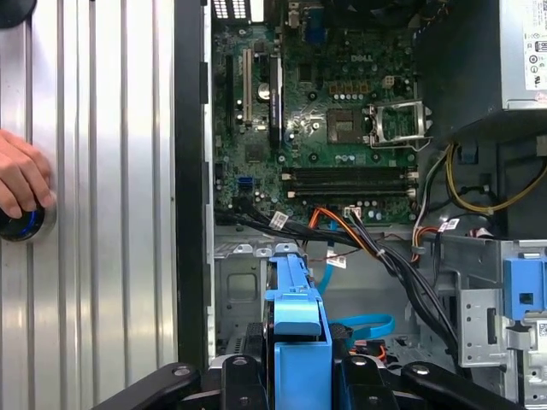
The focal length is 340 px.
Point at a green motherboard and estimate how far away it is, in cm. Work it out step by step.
Pixel: (350, 72)
Opposite edges: (311, 210), (316, 38)
Span in the image = √((316 − 311)² + (210 − 38)²) = 172 px
Physical span ≈ 20.9 cm
Depth = focal length × physical span / span in the image = 340 × 20.9 / 172 = 41.3 cm
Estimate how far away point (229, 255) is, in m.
0.264
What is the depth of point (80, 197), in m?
0.420
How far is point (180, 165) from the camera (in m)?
0.247
